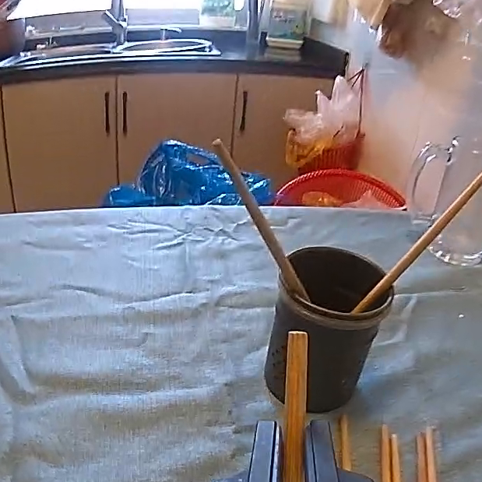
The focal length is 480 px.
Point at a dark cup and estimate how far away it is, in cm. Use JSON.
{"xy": [334, 279], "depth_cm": 36.1}
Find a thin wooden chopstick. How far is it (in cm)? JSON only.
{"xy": [295, 377], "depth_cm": 12.3}
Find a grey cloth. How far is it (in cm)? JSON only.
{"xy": [74, 388], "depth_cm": 34.1}
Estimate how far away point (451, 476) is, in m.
0.325
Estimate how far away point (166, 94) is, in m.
1.299
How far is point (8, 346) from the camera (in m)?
0.362
